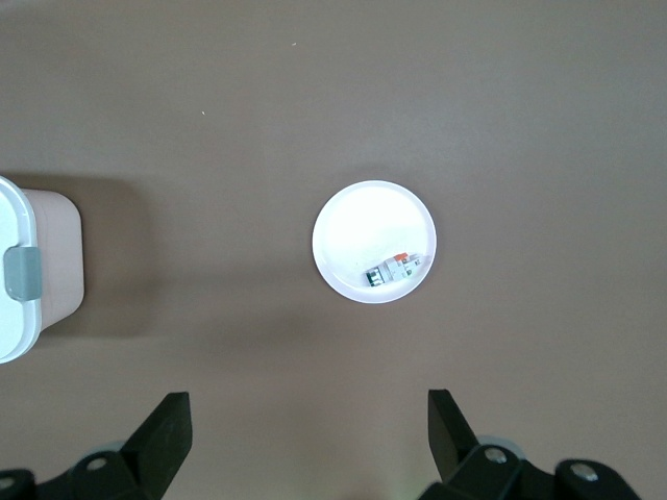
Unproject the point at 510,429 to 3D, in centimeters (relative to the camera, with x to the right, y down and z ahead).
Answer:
(28.4, 29.1, 65.4)

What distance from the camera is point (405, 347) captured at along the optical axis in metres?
0.640

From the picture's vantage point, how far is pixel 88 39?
1.935 feet

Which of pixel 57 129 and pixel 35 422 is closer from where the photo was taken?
pixel 57 129

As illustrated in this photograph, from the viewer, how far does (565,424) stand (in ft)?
2.132

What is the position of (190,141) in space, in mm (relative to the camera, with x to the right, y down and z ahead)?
(-220, -167, 606)

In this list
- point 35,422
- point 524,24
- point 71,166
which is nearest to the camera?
point 524,24

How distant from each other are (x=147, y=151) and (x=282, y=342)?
0.360 meters

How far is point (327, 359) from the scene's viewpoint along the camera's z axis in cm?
64.6

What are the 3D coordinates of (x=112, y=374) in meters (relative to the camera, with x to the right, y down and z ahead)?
(-0.369, 0.202, 0.659)

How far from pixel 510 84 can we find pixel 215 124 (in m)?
0.438

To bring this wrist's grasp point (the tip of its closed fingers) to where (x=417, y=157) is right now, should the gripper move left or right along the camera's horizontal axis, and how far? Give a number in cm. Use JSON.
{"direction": "right", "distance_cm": 13.2}

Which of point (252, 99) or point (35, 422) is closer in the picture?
point (252, 99)

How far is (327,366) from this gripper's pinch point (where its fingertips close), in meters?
0.499

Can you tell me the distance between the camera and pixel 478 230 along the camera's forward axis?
61.2cm

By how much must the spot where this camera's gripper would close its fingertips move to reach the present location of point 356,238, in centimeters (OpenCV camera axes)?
(4.3, -8.1, 45.1)

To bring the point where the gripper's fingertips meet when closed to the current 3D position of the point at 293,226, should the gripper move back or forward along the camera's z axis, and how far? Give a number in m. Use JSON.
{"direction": "forward", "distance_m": 0.455}

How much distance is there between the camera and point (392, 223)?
610mm

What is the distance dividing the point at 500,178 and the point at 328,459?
0.529 metres

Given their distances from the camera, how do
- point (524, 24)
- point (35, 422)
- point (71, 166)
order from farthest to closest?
point (35, 422) > point (71, 166) > point (524, 24)

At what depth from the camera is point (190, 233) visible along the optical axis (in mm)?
624

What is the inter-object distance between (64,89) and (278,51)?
12.95 inches

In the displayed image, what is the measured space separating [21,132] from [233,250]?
0.369 metres

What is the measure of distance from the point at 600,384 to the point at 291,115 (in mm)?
644

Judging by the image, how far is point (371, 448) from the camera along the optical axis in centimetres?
66.4

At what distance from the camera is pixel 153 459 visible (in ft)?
0.389

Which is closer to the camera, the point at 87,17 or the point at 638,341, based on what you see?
the point at 87,17
